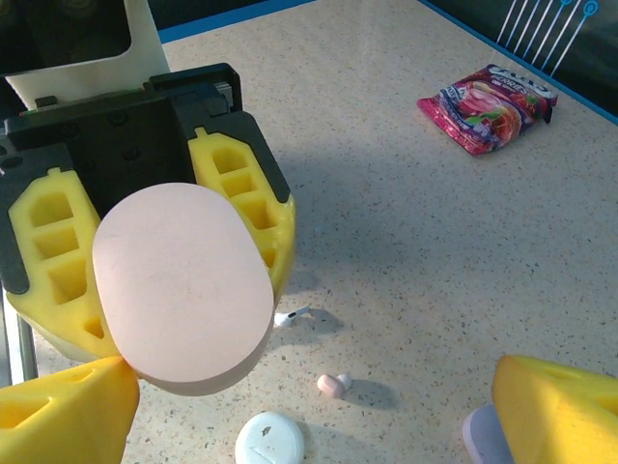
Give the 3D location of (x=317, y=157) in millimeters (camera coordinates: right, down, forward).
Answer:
(8, -96, 462)

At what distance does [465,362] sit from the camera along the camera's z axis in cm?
31.8

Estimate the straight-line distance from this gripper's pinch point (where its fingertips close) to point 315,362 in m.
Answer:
0.239

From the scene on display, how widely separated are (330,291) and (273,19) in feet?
1.753

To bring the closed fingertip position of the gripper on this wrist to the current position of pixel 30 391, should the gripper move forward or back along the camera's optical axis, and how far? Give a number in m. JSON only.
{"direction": "back", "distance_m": 0.020}

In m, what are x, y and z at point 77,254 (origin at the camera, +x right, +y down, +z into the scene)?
(-0.065, 0.005, 0.105)

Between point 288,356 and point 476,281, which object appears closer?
point 288,356

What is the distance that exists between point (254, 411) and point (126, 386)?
0.235 metres

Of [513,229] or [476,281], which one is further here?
[513,229]

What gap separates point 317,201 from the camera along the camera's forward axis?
42.1 cm

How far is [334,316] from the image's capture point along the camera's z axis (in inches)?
13.55

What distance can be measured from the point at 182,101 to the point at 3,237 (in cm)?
7.0

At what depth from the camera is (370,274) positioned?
369 millimetres

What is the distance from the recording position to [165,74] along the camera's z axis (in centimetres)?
14.8

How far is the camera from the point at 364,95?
53.0 cm

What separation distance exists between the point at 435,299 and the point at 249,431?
0.647 feet

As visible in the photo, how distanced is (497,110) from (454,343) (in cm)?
28.8

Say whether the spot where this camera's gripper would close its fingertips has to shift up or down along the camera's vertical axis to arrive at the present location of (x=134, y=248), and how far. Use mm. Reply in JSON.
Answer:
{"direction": "up", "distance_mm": 31}

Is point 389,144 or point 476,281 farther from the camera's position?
point 389,144

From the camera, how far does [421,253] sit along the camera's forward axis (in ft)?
1.249

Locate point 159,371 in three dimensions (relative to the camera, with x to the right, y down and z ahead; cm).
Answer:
(-3.4, 3.1, 8.5)

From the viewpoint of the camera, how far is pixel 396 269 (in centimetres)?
37.1

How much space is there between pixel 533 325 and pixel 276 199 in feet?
1.020

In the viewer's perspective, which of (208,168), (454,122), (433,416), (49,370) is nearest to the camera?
(208,168)

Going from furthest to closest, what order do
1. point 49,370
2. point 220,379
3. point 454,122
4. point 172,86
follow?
point 454,122
point 49,370
point 172,86
point 220,379

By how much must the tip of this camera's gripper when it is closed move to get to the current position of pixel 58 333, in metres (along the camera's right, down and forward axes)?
(-0.066, -0.009, 0.003)

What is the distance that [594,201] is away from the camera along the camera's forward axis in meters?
0.415
